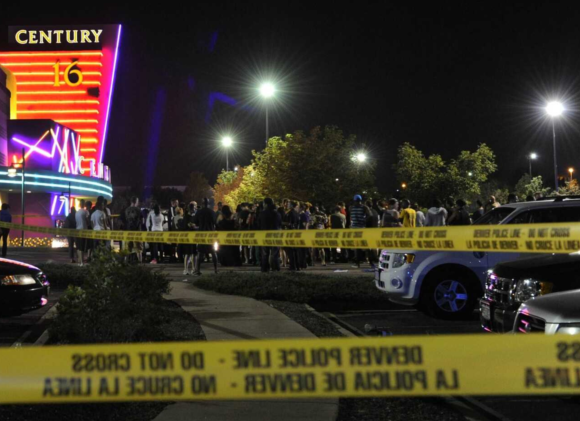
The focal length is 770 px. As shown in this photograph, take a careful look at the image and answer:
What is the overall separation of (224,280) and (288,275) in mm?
1622

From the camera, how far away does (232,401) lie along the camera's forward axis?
6013 millimetres

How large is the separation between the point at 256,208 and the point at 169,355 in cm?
1905

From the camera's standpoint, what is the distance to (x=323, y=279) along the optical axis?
1513cm

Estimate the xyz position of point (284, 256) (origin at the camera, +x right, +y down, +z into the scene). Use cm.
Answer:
(-16, 130, 2158)

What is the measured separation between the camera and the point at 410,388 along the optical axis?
3134 mm

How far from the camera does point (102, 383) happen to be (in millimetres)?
3272

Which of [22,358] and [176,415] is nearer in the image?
[22,358]

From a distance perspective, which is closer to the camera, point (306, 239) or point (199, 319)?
point (306, 239)

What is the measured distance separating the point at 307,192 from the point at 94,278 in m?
47.1

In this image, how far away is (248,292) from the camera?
534 inches

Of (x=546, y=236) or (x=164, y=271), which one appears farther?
(x=164, y=271)

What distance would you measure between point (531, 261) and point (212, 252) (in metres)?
11.8

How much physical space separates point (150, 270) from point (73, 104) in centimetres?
6047

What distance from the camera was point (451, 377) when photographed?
3141 millimetres

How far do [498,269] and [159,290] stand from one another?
4707 mm

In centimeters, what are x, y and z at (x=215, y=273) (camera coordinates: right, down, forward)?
(-167, 141, 1714)

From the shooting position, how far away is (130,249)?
986 cm

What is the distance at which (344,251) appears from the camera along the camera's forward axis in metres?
23.2

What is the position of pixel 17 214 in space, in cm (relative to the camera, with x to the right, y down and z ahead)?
(-1861, 29, 5173)

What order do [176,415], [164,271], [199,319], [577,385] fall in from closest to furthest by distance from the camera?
[577,385], [176,415], [199,319], [164,271]

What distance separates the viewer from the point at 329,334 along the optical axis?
9.23 meters

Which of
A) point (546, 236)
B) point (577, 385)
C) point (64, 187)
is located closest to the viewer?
point (577, 385)
